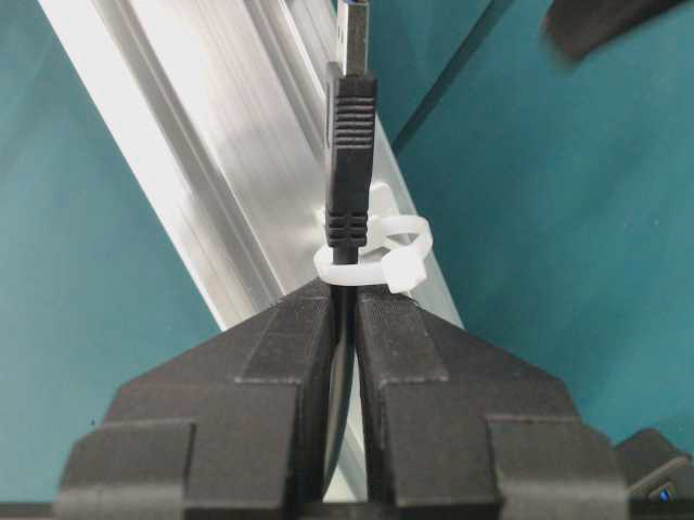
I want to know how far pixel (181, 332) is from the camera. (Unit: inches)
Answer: around 8.4 inches
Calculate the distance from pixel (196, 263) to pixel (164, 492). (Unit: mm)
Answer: around 104 millimeters
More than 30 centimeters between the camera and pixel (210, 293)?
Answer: no
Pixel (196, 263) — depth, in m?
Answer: around 0.177 meters
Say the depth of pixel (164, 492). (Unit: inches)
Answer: around 3.1 inches
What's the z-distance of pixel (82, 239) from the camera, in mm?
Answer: around 199 millimeters
